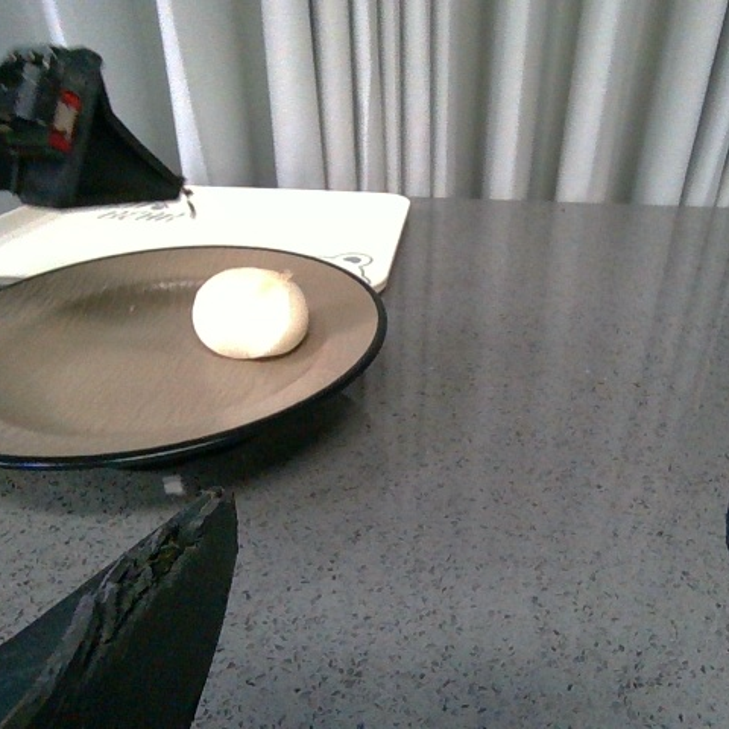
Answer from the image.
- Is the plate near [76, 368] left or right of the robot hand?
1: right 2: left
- 2
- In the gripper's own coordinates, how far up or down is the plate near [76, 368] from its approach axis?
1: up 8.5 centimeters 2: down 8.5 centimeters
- 2
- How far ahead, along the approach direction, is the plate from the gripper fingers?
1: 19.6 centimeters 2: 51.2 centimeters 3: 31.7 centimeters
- 1
